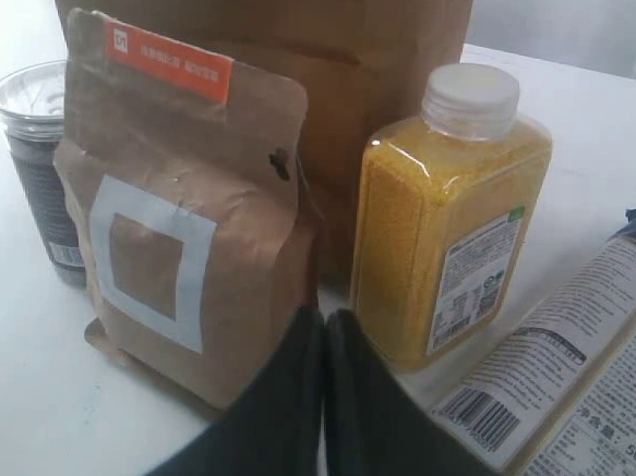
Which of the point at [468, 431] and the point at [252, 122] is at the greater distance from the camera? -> The point at [468, 431].
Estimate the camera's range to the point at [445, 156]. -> 8.9 inches.
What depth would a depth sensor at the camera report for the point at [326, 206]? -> 12.5 inches.
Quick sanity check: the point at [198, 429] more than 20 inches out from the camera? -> No.
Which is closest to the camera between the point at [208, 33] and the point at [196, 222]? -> The point at [196, 222].
